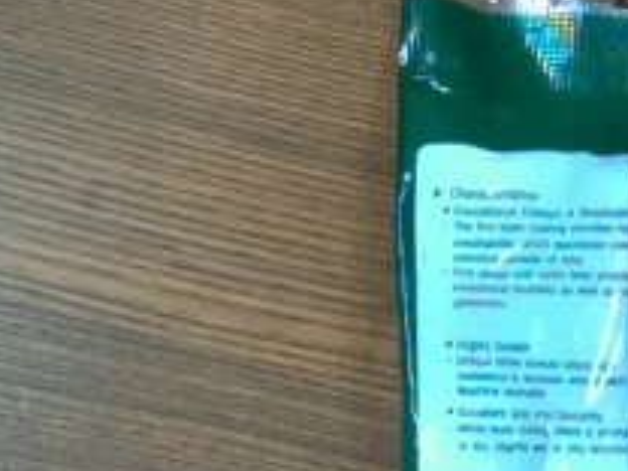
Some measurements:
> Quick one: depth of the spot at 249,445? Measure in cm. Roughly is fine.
23 cm
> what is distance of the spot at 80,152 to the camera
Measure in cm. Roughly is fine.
24 cm
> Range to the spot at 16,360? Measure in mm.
225 mm
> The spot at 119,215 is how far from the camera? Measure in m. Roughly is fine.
0.23 m
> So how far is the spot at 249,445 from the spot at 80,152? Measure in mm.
81 mm
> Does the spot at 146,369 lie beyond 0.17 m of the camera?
Yep
